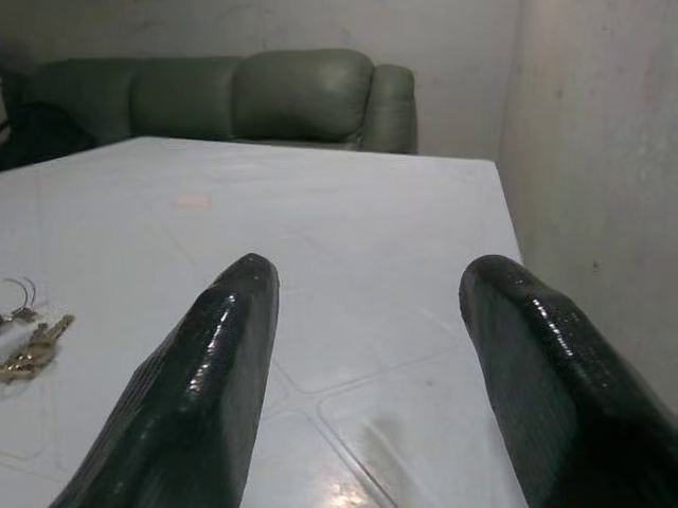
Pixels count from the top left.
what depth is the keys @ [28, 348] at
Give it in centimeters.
Looks like 26.8 centimeters.
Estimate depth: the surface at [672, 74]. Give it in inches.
18.2 inches, roughly.
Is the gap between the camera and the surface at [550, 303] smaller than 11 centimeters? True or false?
True.
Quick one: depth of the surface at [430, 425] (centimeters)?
21.4 centimeters, roughly.
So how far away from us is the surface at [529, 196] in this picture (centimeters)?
Its depth is about 98.1 centimeters.
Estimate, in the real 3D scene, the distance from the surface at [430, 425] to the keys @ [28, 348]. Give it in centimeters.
Around 24.8 centimeters, point to point.
